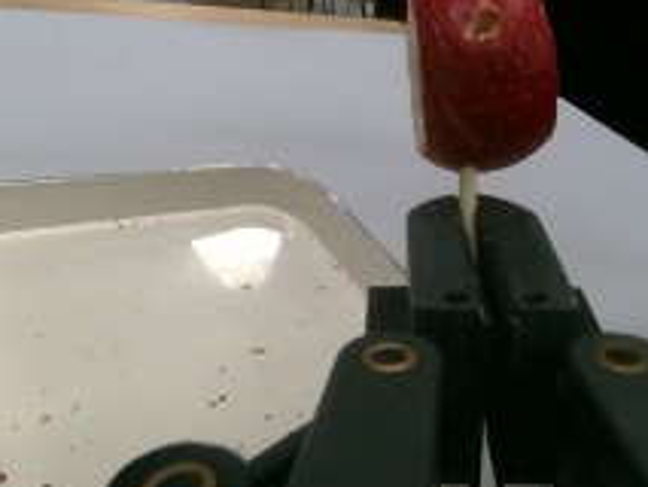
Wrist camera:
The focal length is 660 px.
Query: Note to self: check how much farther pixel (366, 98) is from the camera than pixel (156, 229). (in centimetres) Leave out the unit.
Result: 16.9
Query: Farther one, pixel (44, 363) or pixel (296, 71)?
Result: pixel (296, 71)
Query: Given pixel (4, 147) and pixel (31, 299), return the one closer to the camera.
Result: pixel (31, 299)
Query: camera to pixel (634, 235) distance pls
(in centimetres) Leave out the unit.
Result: 36.7
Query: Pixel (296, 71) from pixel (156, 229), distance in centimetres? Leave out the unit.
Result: 21.7
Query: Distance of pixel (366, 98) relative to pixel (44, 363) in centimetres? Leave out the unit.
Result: 29.1
